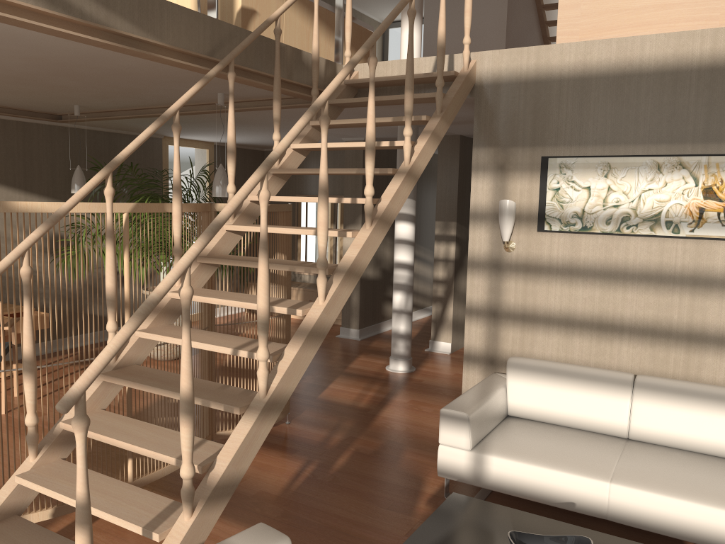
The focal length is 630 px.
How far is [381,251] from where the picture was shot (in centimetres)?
793

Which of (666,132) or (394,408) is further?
(394,408)

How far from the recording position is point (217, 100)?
523cm

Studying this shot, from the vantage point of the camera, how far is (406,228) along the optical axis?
6.06 m

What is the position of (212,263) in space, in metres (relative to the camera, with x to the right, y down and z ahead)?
(-0.85, -0.05, 3.54)

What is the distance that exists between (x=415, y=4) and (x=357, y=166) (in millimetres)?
2078

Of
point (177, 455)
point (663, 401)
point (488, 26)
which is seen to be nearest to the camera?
point (177, 455)

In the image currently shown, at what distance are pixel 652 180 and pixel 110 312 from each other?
3.13 m

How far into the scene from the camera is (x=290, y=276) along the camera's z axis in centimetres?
458

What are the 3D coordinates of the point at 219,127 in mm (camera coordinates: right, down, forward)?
(-1515, -1522, 6634)

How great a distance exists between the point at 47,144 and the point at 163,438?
4.95 meters

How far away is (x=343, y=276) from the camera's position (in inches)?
118

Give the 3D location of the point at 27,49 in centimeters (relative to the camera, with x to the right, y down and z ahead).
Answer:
(-188, -125, 353)

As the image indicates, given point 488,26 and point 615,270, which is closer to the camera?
point 615,270

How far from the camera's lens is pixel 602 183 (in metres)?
3.91

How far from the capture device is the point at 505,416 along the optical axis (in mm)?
3818

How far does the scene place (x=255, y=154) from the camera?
925cm

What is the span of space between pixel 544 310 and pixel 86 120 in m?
4.78

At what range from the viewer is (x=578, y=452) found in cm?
328

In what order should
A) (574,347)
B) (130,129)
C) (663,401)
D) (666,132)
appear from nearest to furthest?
(663,401) → (666,132) → (574,347) → (130,129)

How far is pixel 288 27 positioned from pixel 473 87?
230 cm

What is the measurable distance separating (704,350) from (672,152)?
3.89 feet

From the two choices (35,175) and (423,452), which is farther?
(35,175)
